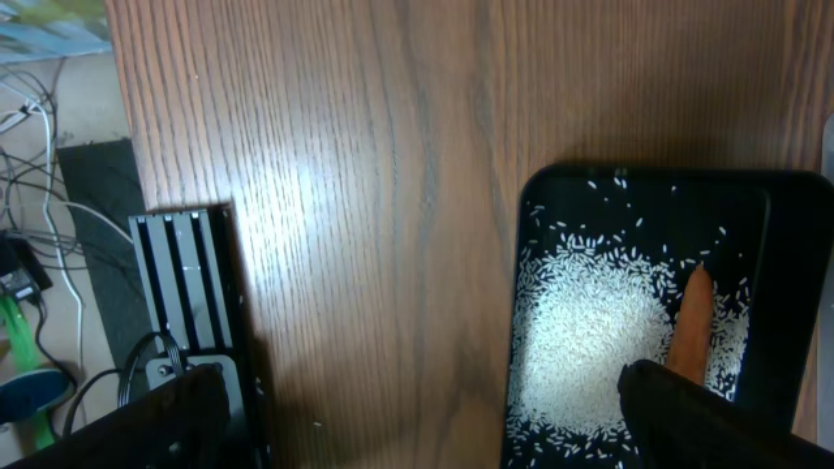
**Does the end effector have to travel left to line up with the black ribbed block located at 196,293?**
yes

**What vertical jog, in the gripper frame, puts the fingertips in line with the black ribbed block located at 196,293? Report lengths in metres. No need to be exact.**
0.10 m down

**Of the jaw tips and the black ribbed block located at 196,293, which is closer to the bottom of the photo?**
the jaw tips

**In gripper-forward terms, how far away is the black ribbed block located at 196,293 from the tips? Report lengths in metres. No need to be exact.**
around 0.19 m

